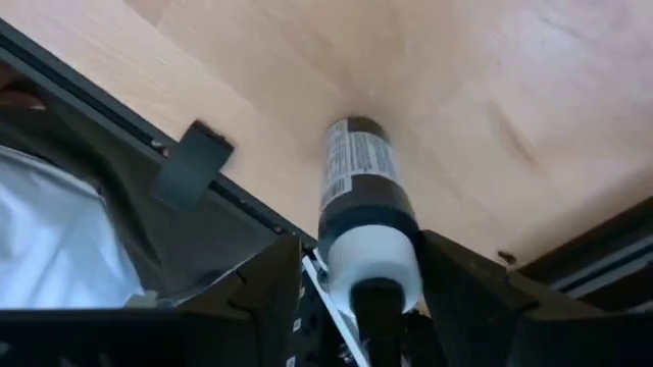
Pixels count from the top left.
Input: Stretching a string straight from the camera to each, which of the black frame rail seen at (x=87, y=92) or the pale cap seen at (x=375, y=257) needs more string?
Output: the black frame rail
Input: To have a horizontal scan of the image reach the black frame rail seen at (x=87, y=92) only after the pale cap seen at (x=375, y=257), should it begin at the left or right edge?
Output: right
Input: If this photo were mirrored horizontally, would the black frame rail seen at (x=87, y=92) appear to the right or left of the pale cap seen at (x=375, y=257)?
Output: right
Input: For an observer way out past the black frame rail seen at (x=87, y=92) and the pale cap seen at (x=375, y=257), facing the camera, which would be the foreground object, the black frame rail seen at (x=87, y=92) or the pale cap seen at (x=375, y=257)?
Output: the black frame rail
